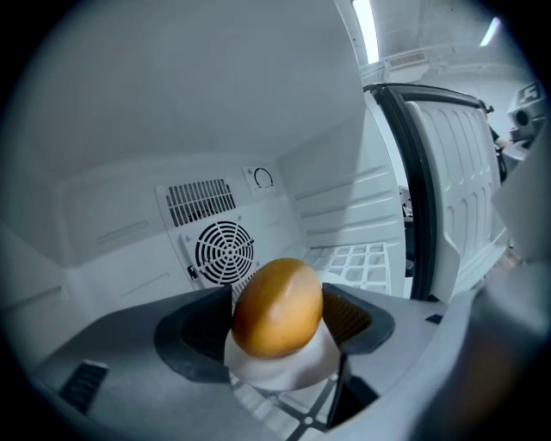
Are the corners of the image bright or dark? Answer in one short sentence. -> The corners of the image are dark.
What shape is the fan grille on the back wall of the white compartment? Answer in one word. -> Round
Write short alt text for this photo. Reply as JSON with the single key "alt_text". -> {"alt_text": "Wrist camera view of a gripper at an orange-brown object inside an open white compartment with vents on the back wall"}
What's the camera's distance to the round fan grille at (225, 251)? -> about 15.1 cm
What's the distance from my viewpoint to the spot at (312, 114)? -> about 14.4 cm
